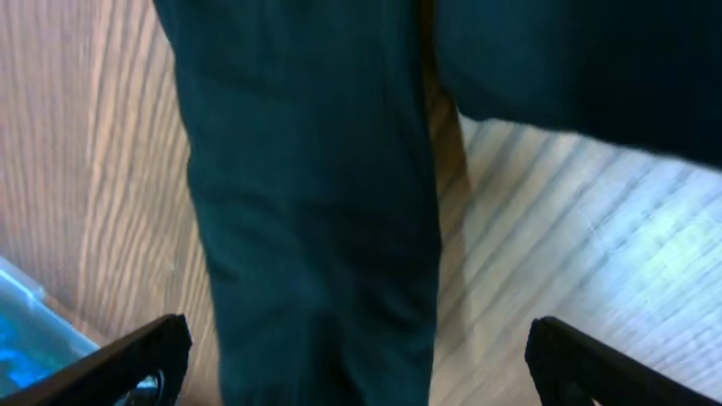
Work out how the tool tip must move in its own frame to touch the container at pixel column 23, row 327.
left 0.269 metres, down 0.141 metres and forward 0.149 metres
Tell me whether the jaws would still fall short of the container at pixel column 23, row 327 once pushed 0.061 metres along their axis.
yes
